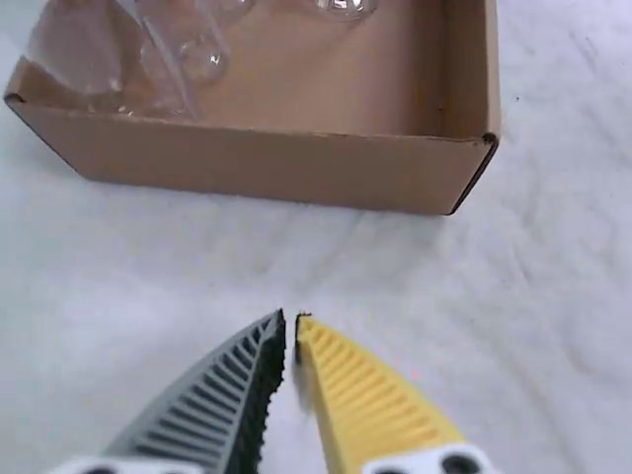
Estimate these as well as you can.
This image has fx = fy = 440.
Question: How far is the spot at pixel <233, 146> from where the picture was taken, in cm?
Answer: About 13.3 cm.

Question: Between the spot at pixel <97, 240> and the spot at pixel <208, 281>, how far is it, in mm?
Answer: About 48 mm, straight-line.

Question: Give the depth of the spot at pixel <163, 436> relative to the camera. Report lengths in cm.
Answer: 8.1 cm or so.

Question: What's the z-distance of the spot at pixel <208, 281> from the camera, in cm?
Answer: Somewhere near 16.8 cm.

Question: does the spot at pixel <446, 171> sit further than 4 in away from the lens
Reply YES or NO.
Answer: YES

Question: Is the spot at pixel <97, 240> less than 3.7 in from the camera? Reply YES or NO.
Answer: NO

